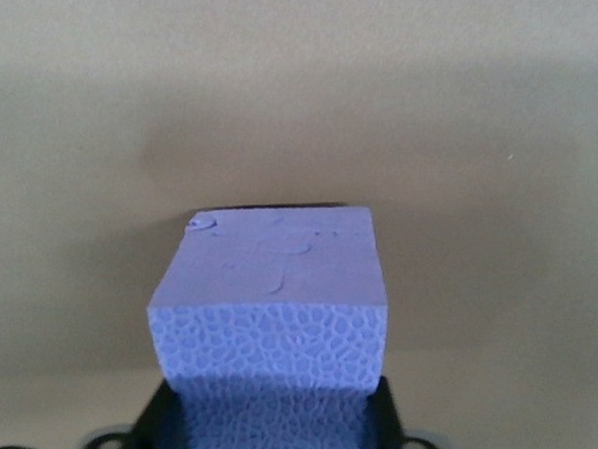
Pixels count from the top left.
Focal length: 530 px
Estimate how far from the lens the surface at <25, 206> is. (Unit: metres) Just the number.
0.189

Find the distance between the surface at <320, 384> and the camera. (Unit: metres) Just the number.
0.142

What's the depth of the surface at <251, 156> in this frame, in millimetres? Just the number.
186

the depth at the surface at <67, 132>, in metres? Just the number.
0.178

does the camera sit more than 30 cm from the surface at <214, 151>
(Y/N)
N

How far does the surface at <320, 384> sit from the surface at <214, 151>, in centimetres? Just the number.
8.8

